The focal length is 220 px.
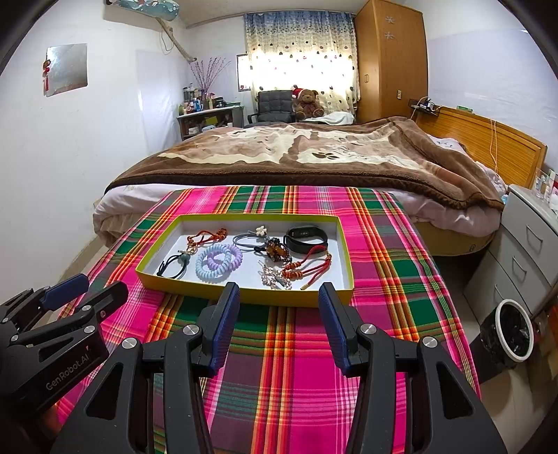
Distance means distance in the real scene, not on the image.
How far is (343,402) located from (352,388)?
16 mm

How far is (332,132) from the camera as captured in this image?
144.1cm

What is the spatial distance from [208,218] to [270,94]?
97.95 inches

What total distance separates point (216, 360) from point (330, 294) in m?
0.062

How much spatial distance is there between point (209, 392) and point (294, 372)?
83mm

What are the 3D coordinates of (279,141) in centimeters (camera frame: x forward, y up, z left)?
(117.0, 54.1, -1.1)

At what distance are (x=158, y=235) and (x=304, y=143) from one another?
3.291 feet

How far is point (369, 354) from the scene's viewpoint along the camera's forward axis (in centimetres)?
6.2

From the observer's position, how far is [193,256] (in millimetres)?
309

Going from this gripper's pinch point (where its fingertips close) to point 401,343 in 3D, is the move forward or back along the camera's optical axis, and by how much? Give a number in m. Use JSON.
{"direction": "back", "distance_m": 0.062}

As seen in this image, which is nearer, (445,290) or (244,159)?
(445,290)

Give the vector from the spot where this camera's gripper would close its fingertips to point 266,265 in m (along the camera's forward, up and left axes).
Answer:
(0.160, -0.006, 0.015)

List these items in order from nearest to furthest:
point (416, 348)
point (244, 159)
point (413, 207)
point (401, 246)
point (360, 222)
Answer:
point (416, 348) → point (401, 246) → point (360, 222) → point (413, 207) → point (244, 159)

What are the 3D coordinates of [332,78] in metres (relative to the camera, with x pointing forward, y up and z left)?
(2.063, 1.902, -0.669)

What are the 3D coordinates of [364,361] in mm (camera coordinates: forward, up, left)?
(63, -45, -31)

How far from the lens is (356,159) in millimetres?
888

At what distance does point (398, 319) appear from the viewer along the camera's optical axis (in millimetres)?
205

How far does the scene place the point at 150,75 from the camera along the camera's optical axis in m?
1.417

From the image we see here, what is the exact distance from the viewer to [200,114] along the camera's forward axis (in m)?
2.257

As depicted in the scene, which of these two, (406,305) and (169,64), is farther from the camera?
(169,64)

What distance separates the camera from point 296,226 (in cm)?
34.1

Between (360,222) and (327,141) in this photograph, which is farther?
(327,141)

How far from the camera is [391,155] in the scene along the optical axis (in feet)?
3.236

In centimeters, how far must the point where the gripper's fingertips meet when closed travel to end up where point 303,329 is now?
10.7

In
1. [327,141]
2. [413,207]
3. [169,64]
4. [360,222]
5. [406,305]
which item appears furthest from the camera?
[169,64]

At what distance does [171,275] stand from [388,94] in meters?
2.175

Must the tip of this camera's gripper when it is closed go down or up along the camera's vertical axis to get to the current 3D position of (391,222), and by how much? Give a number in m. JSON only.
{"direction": "up", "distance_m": 0.058}
